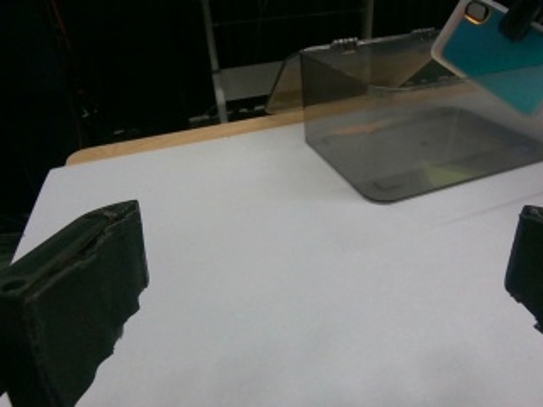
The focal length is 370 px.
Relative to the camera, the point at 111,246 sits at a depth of 8 centimeters.
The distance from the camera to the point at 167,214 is 32 centimeters.
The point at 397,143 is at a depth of 28 centimeters.
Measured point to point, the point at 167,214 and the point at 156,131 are 162 centimeters apart.
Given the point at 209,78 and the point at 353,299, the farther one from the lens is the point at 209,78.
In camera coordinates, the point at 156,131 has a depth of 183 centimeters.
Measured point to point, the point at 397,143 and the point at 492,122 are 9 centimeters apart.
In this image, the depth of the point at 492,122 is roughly 30 centimeters.
